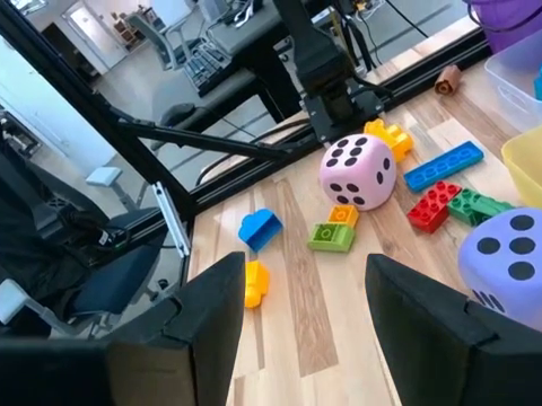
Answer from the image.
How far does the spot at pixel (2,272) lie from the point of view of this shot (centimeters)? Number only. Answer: 128.9
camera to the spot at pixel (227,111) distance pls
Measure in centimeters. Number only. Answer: 102.0
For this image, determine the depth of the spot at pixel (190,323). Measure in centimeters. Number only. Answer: 6.4
